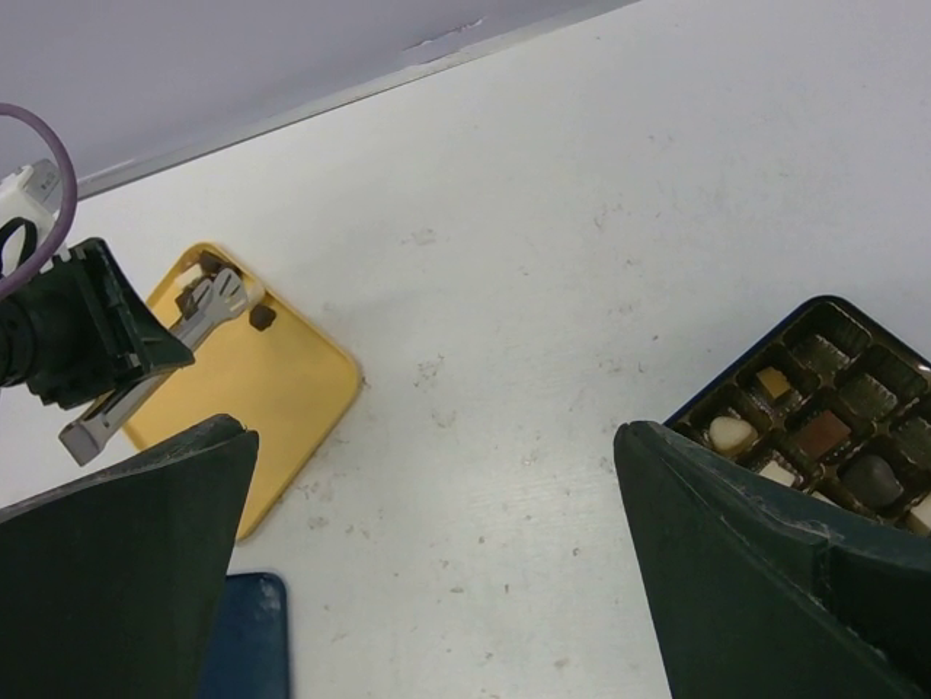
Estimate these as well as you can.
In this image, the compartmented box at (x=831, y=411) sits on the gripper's right.
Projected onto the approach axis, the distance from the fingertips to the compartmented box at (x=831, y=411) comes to 7 inches.
